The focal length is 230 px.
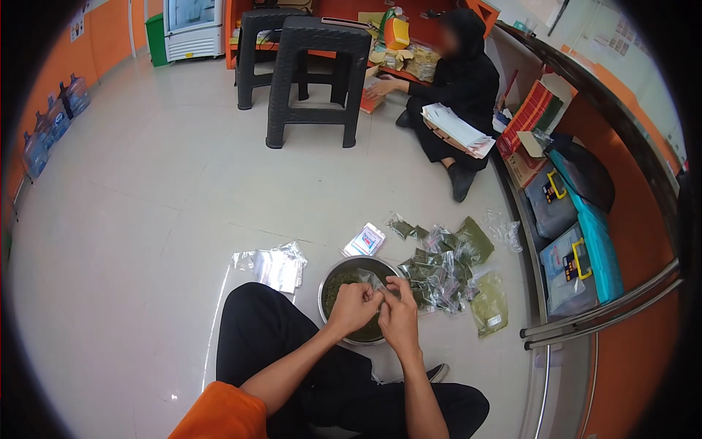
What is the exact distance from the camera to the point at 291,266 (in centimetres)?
59.0

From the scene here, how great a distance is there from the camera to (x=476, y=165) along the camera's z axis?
0.838 metres

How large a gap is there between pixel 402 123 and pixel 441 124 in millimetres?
222

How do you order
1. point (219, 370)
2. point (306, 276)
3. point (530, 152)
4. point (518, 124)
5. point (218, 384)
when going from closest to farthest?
1. point (218, 384)
2. point (219, 370)
3. point (306, 276)
4. point (530, 152)
5. point (518, 124)

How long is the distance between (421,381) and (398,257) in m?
0.406

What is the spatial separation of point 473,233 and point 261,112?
101.4 cm

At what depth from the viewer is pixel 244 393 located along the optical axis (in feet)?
0.834

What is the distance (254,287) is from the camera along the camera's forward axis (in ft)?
1.339

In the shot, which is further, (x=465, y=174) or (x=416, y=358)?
(x=465, y=174)

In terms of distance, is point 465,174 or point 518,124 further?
point 518,124

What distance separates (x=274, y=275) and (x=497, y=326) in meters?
0.760

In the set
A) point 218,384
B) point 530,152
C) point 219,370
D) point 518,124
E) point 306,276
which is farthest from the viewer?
point 518,124

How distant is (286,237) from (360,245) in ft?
0.711

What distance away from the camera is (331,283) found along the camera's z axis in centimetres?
56.2

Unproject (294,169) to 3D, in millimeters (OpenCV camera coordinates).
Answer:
(-202, -206, 766)

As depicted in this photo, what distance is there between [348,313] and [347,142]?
2.233ft

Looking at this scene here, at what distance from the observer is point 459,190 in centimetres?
80.8

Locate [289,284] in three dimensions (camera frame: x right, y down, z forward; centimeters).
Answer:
(-16.2, 15.2, 57.2)

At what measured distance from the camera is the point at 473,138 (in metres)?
0.859

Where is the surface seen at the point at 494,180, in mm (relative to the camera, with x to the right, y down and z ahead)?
(797, -261, 1055)

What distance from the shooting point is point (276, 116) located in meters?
0.681

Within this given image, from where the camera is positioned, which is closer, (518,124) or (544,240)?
(544,240)

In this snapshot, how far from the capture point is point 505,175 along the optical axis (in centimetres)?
97.9
